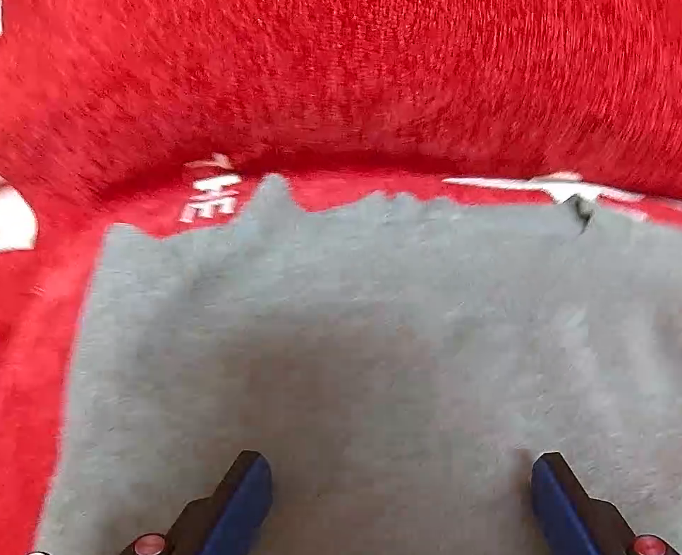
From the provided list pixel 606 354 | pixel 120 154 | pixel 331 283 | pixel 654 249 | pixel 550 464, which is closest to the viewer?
pixel 550 464

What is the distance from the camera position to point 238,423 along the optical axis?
127 millimetres

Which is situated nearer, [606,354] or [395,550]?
[395,550]

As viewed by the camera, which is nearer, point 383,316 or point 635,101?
point 383,316

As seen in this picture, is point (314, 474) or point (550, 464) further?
point (314, 474)

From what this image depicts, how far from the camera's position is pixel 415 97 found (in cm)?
23.6

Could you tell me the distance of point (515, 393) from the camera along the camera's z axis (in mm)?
132

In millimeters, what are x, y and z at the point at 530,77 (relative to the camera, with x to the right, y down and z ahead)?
(106, -123, 222)

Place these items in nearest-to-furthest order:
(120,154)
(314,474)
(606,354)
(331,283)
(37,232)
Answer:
(314,474) → (606,354) → (331,283) → (120,154) → (37,232)

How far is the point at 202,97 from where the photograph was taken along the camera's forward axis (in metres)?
0.230

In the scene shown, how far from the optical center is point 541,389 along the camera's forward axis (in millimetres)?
132

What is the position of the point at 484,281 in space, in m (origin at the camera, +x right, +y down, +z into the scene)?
(0.061, 0.001, 0.181)

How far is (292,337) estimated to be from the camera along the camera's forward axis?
15.5cm

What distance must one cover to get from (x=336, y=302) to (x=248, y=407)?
58 mm

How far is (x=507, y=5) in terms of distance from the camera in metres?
0.198

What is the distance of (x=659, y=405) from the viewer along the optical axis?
4.88 inches

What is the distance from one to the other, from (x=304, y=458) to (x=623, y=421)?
108 millimetres

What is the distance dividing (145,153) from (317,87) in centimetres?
11.9

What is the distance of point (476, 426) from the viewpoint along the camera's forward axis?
12.4 centimetres

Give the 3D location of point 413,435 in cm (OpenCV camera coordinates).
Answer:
(2.1, 4.7, 12.3)

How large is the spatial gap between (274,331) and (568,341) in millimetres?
111

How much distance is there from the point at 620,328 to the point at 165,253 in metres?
0.199

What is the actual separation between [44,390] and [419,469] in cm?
17.8
